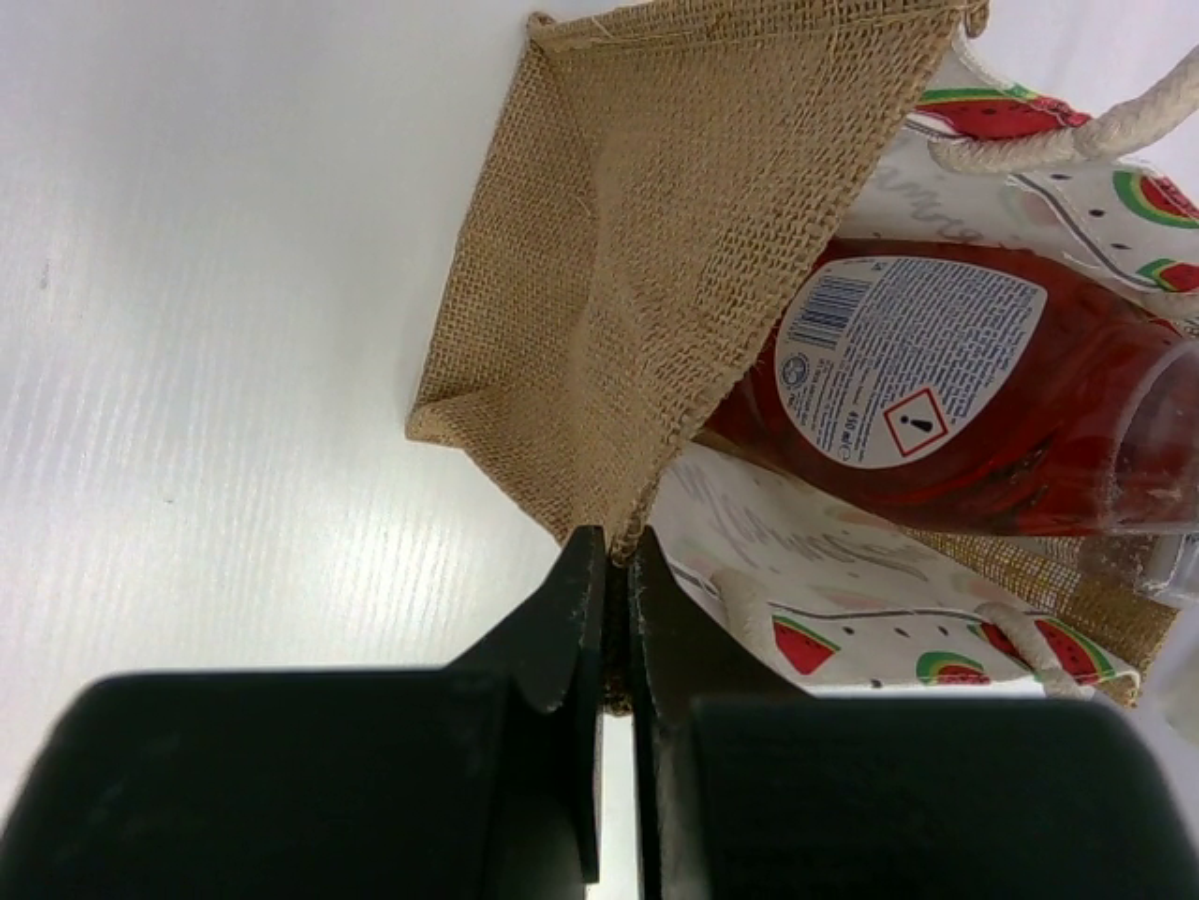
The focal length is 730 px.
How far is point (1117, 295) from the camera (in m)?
0.199
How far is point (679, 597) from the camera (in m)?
0.105
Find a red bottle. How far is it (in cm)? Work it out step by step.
Pixel: (956, 389)
Edge pixels: (950, 529), (966, 246)
Size in the image = √((966 − 950)² + (529 − 246)²) = 283 px
True size ≈ 8.7 cm
Distance from the camera = focal length × true size ÷ size in the image = 730 × 8.7 ÷ 283 = 22.4 cm
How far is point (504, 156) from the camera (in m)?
0.228
